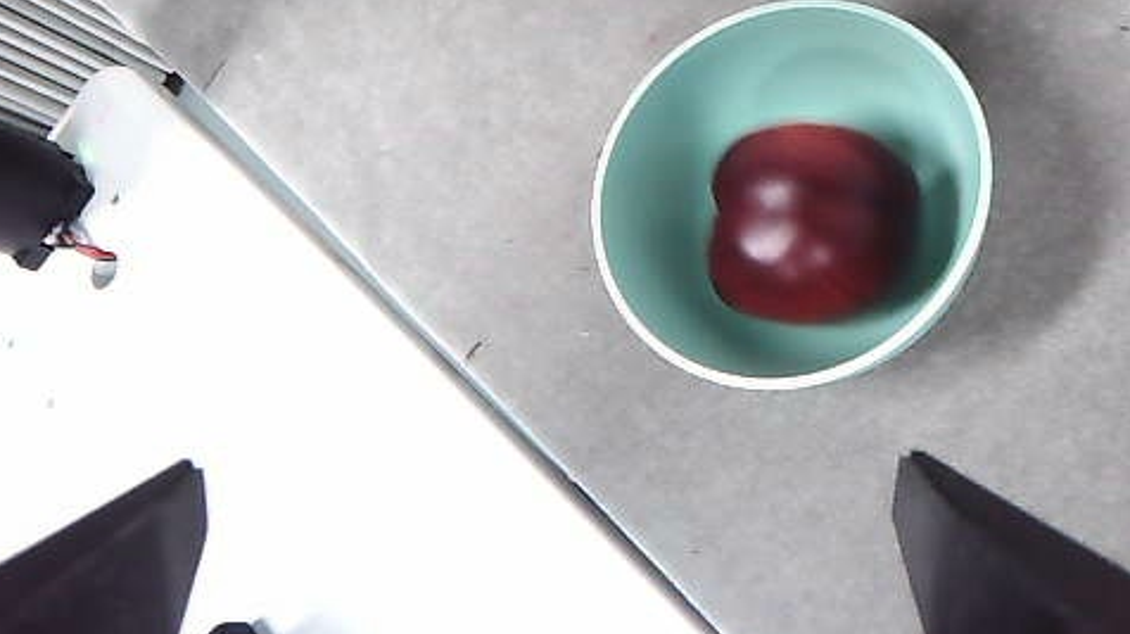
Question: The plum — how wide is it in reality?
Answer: about 58mm

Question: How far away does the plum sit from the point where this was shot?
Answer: about 308mm

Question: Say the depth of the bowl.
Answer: about 344mm

